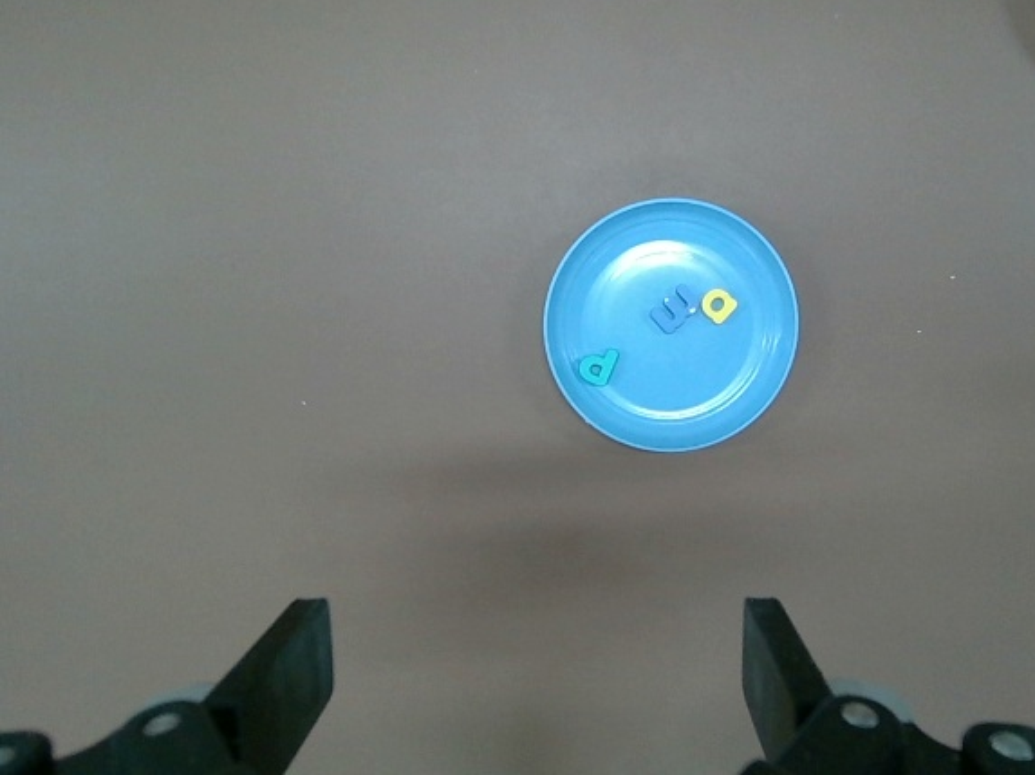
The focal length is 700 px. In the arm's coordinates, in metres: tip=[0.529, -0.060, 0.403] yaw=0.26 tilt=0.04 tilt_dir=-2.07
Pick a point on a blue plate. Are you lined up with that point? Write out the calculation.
Blue plate: pixel (696, 392)
Going straight down, the gripper lands at: (585, 369)
Offset right in the image: about 0.088 m
Offset up in the image: about -0.021 m
Image right, in the arm's axes = (cos(yaw), sin(yaw)) = (cos(0.26), sin(0.26)) = (0.966, 0.257)
Image up, in the arm's axes = (-sin(yaw), cos(yaw)) = (-0.257, 0.966)
Move = offset right * image right + offset up * image up = 0.088 * (0.966, 0.257) + (-0.021) * (-0.257, 0.966) = (0.090, 0.002) m
New position = tip + move = (0.529, -0.060) + (0.090, 0.002) = (0.619, -0.058) m
Length of the move = sqrt(0.090^2 + 0.002^2) = 0.090 m
Lined up (within 0.02 m)? 0.090 >= 0.02, so no
